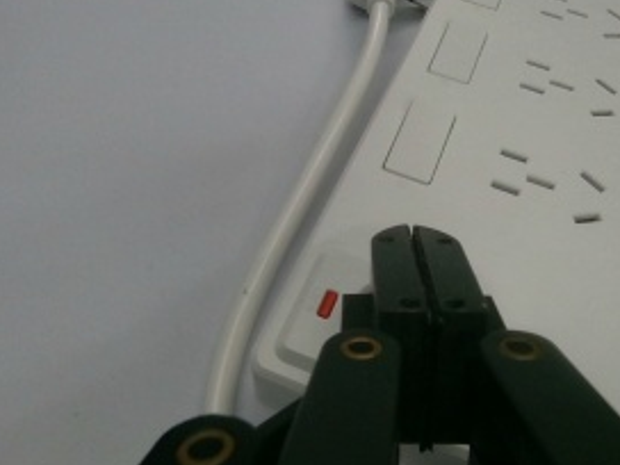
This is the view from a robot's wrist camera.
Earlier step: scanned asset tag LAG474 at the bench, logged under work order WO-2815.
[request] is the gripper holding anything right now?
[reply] No, the jaws are closed with nothing visible between them.
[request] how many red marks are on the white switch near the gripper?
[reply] There is one red mark.
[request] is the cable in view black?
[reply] No, it's white.
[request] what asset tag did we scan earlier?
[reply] The asset tag scanned was LAG474.
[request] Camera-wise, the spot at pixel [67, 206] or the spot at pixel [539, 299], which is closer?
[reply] The spot at pixel [539, 299].
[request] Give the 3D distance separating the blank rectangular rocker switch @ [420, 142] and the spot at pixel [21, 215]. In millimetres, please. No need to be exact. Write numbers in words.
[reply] One hundred eighteen millimetres.
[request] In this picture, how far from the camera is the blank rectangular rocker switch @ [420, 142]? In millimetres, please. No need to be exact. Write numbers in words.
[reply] One hundred thirty-eight millimetres.
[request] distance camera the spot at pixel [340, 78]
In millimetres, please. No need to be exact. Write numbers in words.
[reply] One hundred eighty-nine millimetres.
